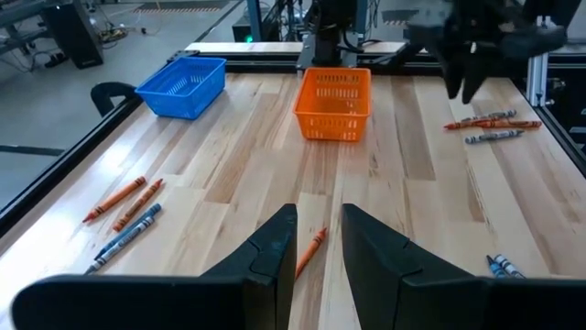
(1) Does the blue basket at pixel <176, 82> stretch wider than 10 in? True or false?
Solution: false
